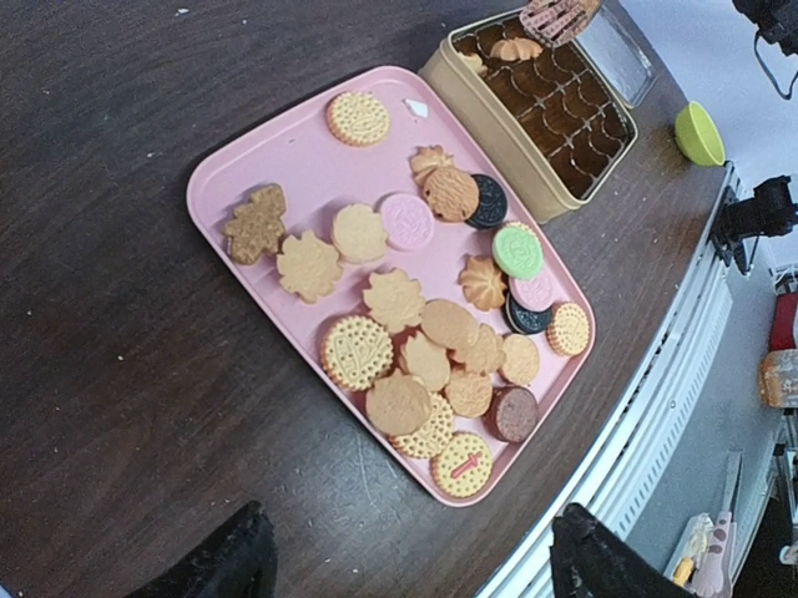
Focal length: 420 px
For a straight-on approach to the pink tray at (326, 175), shift the end effector 63 millimetres to the left and 58 millimetres up.
Counting only the direction the gripper points, the pink tray is ahead of the jaw tips by 234 millimetres.
